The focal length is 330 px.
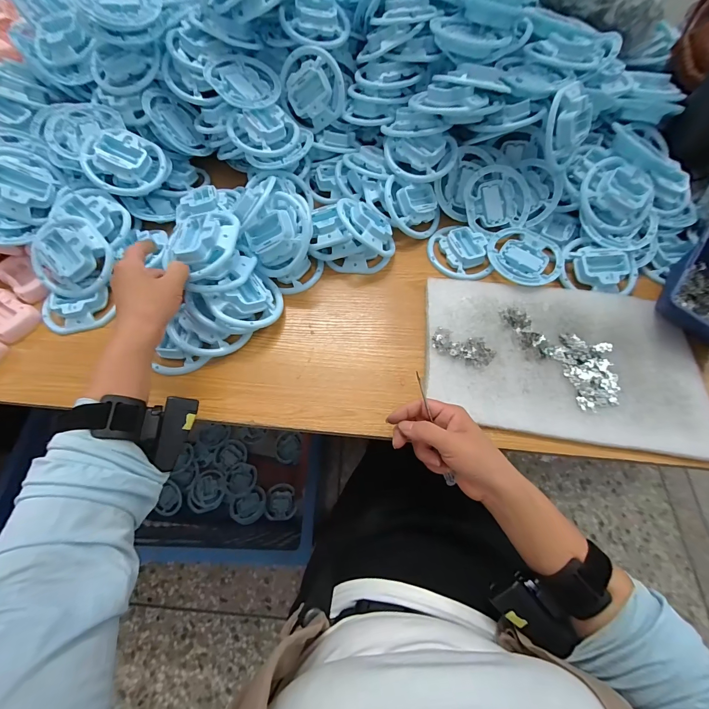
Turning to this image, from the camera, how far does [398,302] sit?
0.46 m

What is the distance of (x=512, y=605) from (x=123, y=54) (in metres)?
0.82

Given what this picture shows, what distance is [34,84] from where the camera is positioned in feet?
1.60

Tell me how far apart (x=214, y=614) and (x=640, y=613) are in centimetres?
98.5

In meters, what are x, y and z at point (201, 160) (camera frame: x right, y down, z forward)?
(-0.257, -0.325, 0.548)

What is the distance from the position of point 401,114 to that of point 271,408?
445 mm

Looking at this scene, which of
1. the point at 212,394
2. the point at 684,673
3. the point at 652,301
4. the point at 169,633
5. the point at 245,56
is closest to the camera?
the point at 684,673

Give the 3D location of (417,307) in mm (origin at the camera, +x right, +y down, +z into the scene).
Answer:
(88, -66, 453)

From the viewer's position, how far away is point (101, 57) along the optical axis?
468 millimetres

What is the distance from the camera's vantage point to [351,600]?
0.34 metres

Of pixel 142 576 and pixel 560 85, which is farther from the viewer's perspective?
pixel 142 576

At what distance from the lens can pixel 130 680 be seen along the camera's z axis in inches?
32.33

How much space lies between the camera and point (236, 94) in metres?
0.48

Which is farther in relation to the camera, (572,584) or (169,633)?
(169,633)

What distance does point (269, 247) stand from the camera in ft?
1.34

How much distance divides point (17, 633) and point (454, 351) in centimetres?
41.5

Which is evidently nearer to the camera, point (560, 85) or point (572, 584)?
point (572, 584)

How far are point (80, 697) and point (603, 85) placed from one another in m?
0.82

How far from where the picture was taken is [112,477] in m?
0.25

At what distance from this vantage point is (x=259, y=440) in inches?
40.78

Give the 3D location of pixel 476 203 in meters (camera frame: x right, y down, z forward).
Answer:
(0.185, -0.229, 0.495)

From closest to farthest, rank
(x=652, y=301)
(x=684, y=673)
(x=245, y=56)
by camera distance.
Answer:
(x=684, y=673)
(x=652, y=301)
(x=245, y=56)

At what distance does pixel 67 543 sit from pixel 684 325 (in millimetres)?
662
